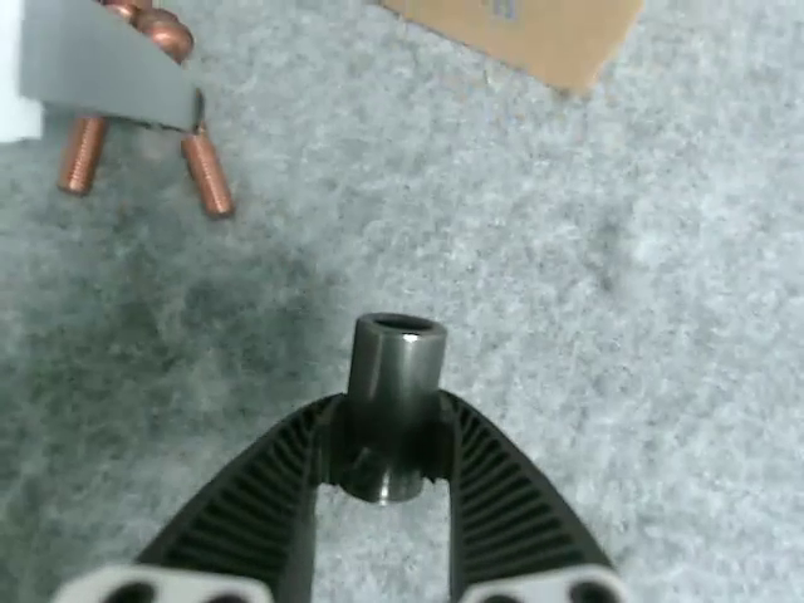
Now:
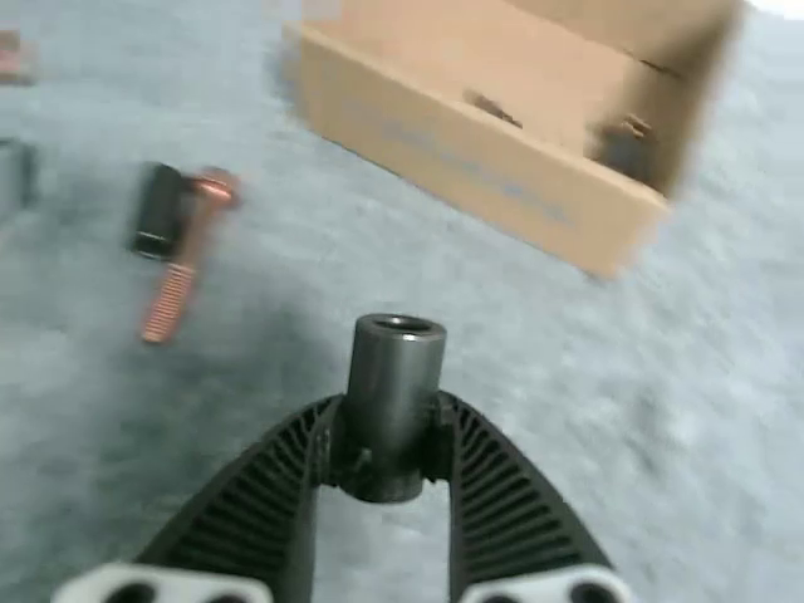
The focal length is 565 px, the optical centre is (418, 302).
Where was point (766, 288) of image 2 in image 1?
[753, 98]
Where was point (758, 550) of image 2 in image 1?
[710, 363]
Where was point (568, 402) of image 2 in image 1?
[528, 226]
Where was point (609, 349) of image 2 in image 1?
[575, 170]
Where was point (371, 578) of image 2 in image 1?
hidden
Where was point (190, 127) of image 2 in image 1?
out of view
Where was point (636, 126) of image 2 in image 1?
out of view
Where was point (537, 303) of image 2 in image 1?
[499, 122]
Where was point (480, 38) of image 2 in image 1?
out of view
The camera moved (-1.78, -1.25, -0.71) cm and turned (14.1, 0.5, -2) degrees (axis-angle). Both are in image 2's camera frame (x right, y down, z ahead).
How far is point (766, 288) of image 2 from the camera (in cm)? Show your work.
Same point in image 1: (753, 98)
Lens distortion: small
With the camera's turn undone = (753, 98) rotated by (-14.1, -0.5, 2) degrees = (733, 256)
Shift in x = 733 - 766 = -33 px
Pixels from centre = 733 - 418 = 315 px
Depth = (focal length * move right - pixels from centre * move ahead) / shift = (565 * (-1.78) - 315 * (-0.71)) / (-33) = (-1005.7 - (-223.65)) / (-33) = -782.05 / (-33) = 23.7 cm
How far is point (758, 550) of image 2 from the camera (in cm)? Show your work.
Same point in image 1: (710, 363)
Lens distortion: small
With the camera's turn undone = (710, 363) rotated by (-14.1, -0.5, 2) degrees = (717, 521)
Shift in x = 717 - 758 = -41 px
Pixels from centre = 717 - 418 = 299 px
Depth = (focal length * move right - pixels from centre * move ahead) / shift = (565 * (-1.78) - 299 * (-0.71)) / (-41) = (-1005.7 - (-212.29)) / (-41) = -793.41 / (-41) = 19.4 cm
